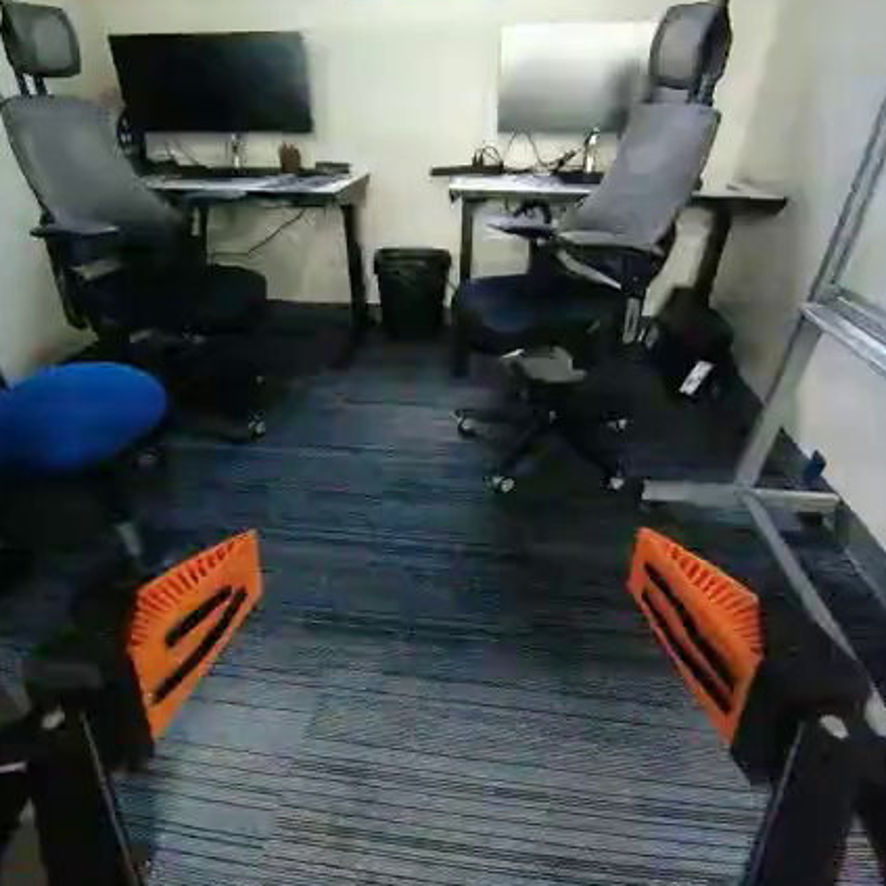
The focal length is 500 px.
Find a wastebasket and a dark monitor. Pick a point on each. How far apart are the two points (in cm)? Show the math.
Wastebasket: pixel (412, 274), depth ~ 242.0 cm
Dark monitor: pixel (214, 84), depth ~ 209.5 cm
Offset in the image plane ~ 108.7 cm
Depth offset = 242.0 - 209.5 = 32.5 cm
Straight-line distance = sqrt(offset in the image plane**2 + depth offset**2) = sqrt(108.7**2 + 32.5**2) = 113.5 cm
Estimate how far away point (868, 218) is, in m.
0.990
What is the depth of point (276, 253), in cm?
270.6
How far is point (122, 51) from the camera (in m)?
2.025
